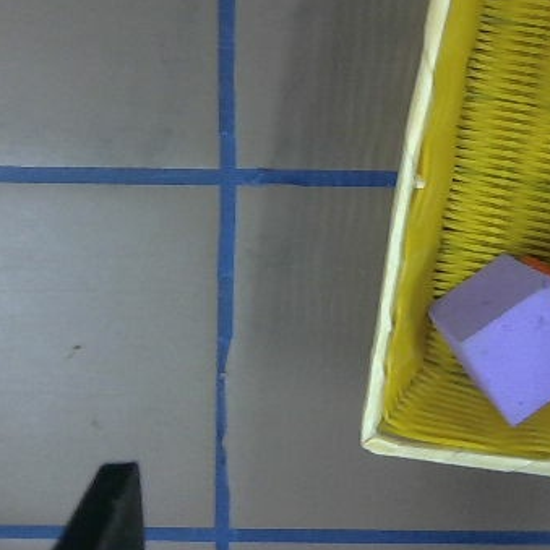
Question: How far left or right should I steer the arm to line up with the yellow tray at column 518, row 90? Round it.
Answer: It's 11 cm to the right.

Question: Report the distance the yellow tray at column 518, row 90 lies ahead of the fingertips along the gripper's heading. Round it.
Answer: 29 cm forward.

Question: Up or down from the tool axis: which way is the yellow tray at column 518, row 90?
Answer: You'd move up.

